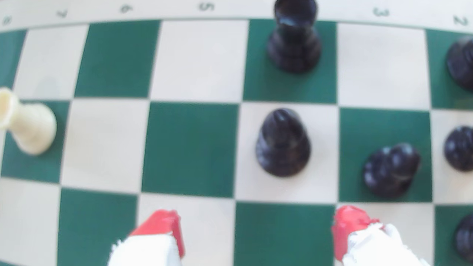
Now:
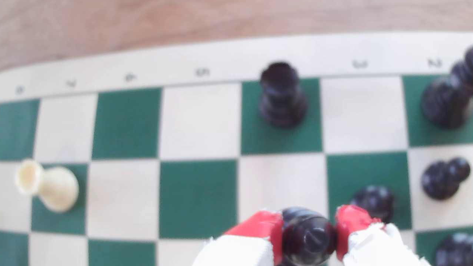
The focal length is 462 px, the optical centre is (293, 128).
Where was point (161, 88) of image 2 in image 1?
[159, 21]
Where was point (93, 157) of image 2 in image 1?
[76, 94]
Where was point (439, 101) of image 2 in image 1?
[467, 58]
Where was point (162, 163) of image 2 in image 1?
[152, 104]
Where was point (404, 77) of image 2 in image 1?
[428, 31]
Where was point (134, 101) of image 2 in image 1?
[128, 33]
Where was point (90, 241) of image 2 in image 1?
[63, 190]
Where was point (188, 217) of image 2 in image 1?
[176, 167]
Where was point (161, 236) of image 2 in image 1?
[143, 189]
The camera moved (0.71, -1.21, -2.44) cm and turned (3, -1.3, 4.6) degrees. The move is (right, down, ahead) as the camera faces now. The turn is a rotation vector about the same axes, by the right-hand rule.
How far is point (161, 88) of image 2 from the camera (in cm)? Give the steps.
Same point in image 1: (159, 21)
Lens distortion: too large to triangulate
Depth by eye ~ 21.3 cm
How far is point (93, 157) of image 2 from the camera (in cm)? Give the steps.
Same point in image 1: (76, 94)
Lens distortion: too large to triangulate
Depth by eye ~ 20.3 cm
